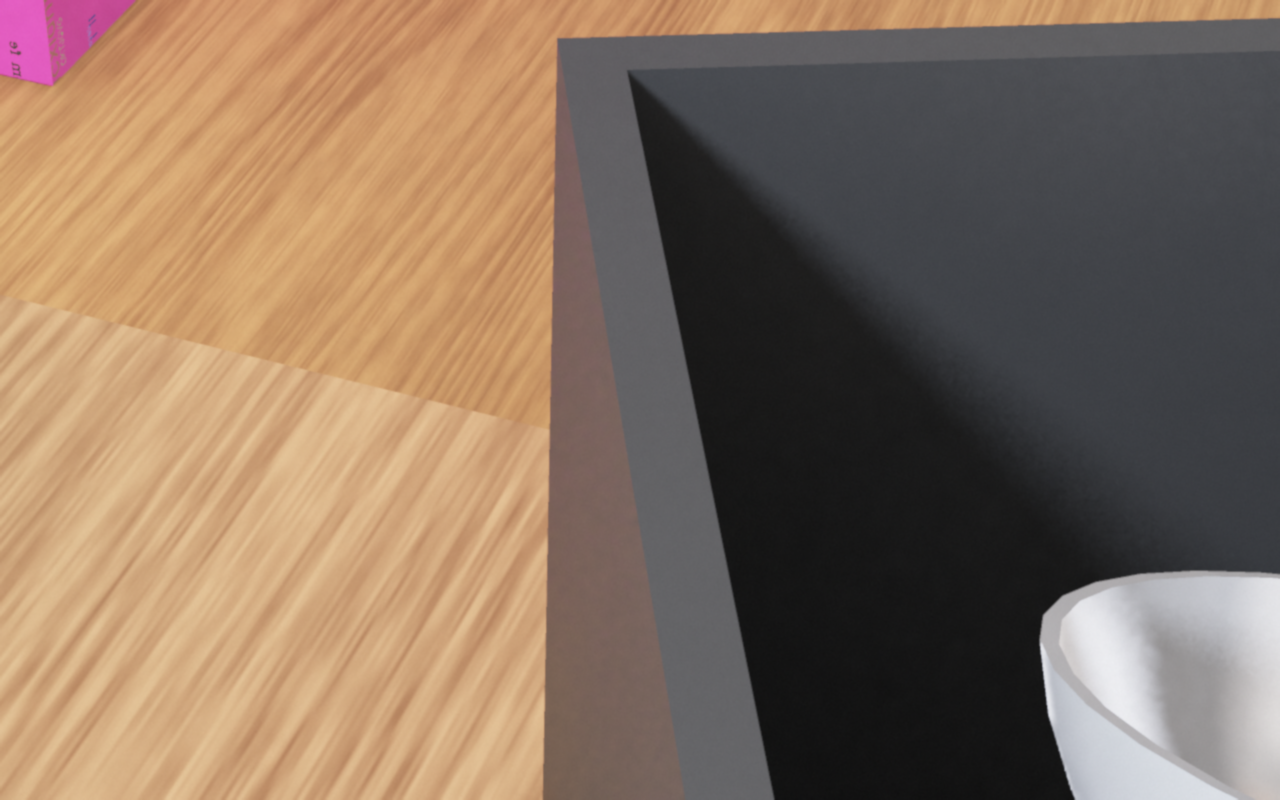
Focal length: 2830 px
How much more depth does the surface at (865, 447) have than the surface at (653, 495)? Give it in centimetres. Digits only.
16.2
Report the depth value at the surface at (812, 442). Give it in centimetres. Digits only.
59.8
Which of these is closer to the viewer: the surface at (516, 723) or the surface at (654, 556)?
surface at (654, 556)
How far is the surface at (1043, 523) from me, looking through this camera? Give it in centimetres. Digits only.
62.0
